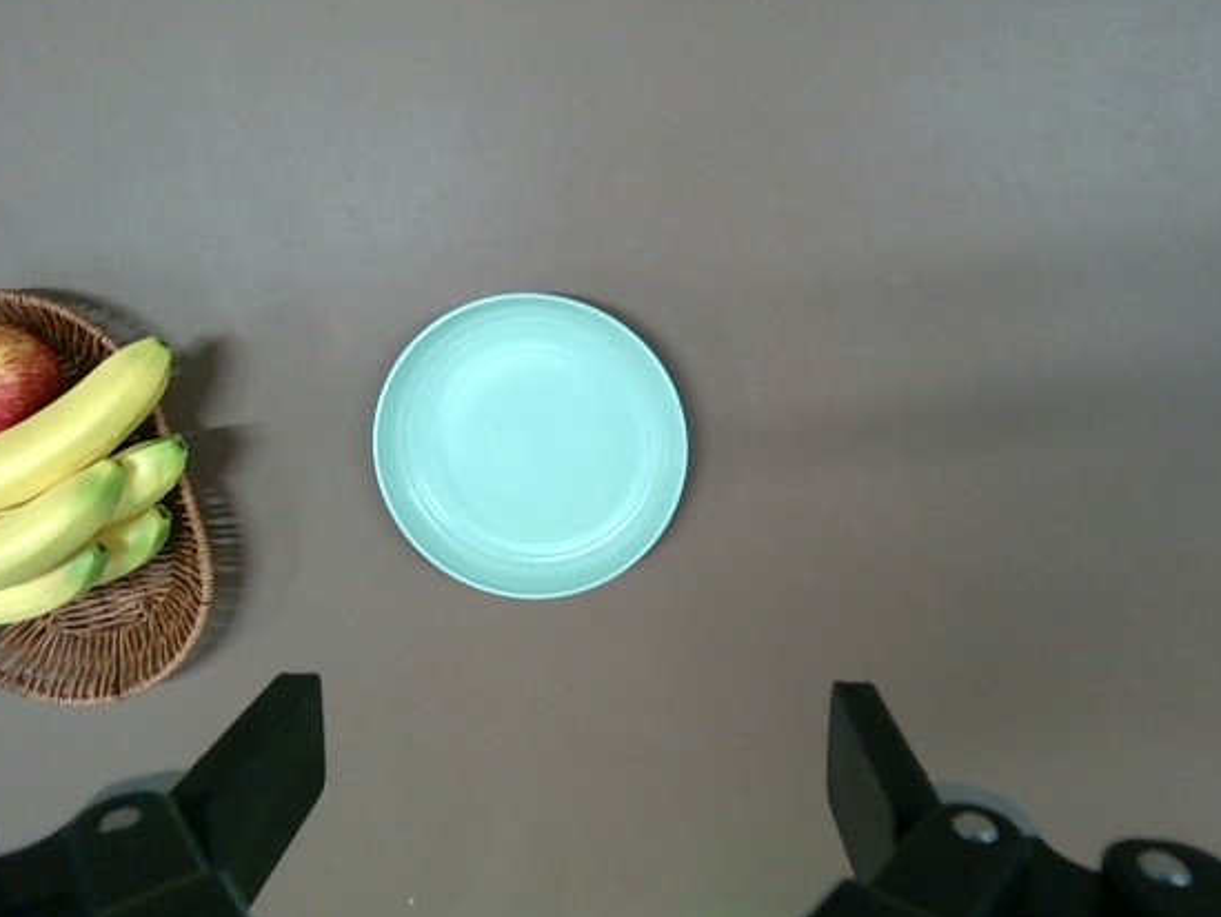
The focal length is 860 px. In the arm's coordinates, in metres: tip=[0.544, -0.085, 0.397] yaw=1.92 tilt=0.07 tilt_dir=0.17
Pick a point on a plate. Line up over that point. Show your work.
Plate: at (529, 418)
Spot straight below the gripper: (625, 404)
Offset right in the image ≈ -0.062 m
Offset up in the image ≈ -0.008 m
Image right, in the arm's axes = (cos(yaw), sin(yaw)) = (cos(1.92), sin(1.92)) = (-0.342, 0.940)
Image up, in the arm's axes = (-sin(yaw), cos(yaw)) = (-0.940, -0.342)
Move = offset right × image right + offset up × image up = -0.062 × (-0.342, 0.940) + (-0.008) × (-0.940, -0.342) = (0.029, -0.056) m
Goal = tip + move = (0.544, -0.085) + (0.029, -0.056) = (0.573, -0.141) m
Length of the move = √(0.029² + (-0.056)²) = 0.063 m
Already lined up (within 0.02 m)? 0.063 ≥ 0.02, so no
